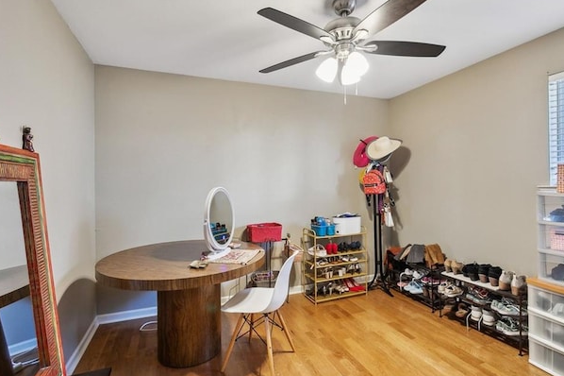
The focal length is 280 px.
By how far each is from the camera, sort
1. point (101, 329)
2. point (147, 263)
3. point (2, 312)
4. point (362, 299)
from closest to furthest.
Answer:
point (2, 312) < point (147, 263) < point (101, 329) < point (362, 299)

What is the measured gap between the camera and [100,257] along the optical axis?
2.73 m

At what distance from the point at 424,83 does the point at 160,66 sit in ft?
9.61

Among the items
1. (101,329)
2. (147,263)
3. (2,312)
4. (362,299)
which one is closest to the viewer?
(2,312)

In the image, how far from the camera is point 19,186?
3.95 feet

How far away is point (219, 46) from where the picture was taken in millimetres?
2345

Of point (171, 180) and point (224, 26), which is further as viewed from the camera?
point (171, 180)

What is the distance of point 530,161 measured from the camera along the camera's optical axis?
2301 mm

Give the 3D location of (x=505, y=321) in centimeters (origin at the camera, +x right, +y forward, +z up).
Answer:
(189, 234, -113)

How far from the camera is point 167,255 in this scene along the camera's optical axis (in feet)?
7.14

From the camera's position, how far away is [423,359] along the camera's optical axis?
2094 millimetres

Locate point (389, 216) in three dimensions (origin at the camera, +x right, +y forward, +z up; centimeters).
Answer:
(132, 338, -35)

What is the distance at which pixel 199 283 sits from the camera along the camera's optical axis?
165 cm

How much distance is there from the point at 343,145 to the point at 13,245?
3.24 meters

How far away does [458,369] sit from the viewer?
6.43 ft

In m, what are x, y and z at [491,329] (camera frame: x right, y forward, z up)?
(1.82, 2.40, -1.22)

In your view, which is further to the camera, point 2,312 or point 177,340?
point 177,340

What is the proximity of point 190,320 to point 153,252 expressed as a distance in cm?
62

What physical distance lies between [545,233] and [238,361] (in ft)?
7.99

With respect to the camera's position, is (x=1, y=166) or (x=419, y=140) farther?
(x=419, y=140)

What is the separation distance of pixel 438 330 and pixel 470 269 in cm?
63

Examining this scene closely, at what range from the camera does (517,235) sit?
7.92 feet

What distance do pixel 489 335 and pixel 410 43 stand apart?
8.11ft
